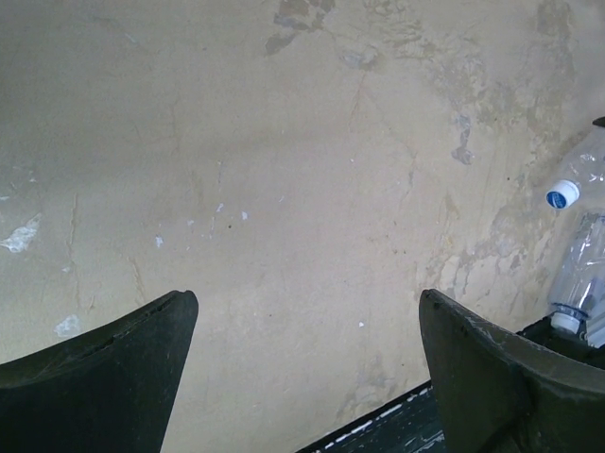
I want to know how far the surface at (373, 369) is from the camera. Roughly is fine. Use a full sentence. The distance between the lens and the surface at (373, 369) is 42 centimeters.
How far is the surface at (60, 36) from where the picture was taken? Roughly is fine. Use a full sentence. In camera coordinates, the surface at (60, 36) has a depth of 29 centimeters.
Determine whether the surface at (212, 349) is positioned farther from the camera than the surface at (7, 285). yes
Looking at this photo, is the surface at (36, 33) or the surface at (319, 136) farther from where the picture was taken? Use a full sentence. As for the surface at (36, 33) and the surface at (319, 136), the farther away is the surface at (319, 136).
